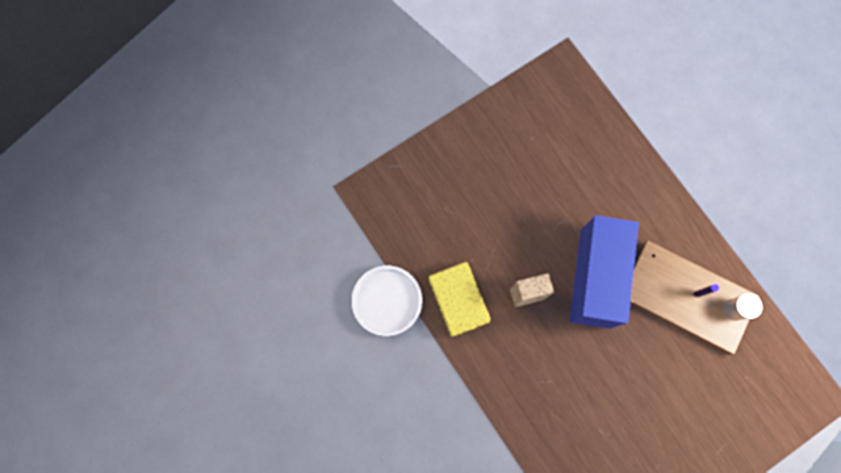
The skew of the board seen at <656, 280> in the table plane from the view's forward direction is 62°.
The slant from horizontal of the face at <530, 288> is 0°.
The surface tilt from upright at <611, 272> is 90°.
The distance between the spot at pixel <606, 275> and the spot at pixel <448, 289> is 0.20 metres.
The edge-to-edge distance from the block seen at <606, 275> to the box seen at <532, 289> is 0.04 metres.
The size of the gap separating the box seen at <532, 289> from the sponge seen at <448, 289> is 0.04 metres.
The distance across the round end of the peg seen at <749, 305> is 0.03 metres.
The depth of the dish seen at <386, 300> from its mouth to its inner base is 0.01 metres.
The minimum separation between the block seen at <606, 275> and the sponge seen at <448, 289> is 0.11 metres.
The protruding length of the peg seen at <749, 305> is 0.05 metres.
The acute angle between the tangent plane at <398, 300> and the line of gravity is 90°.
